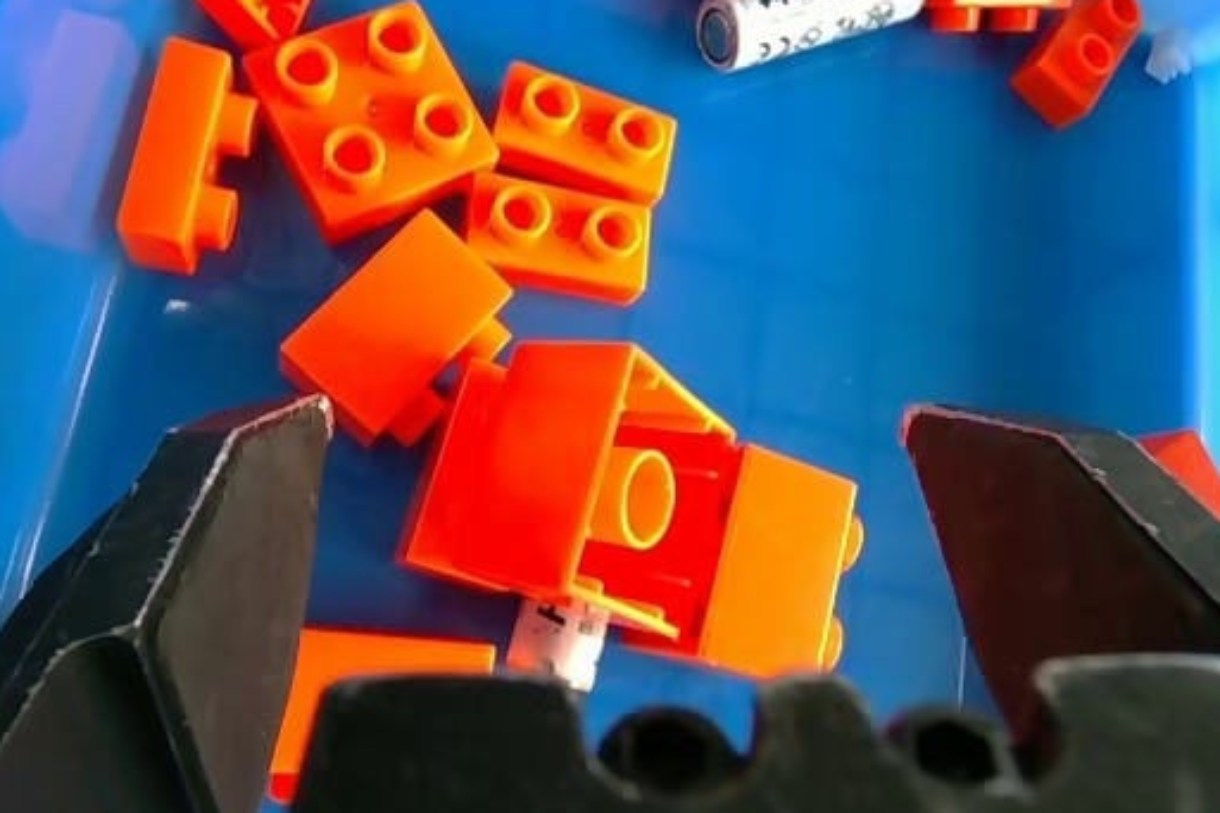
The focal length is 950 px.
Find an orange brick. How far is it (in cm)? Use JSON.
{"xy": [379, 129], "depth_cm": 14.3}
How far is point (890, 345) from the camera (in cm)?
17.3
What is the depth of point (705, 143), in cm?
17.1
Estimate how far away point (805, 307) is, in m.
0.169
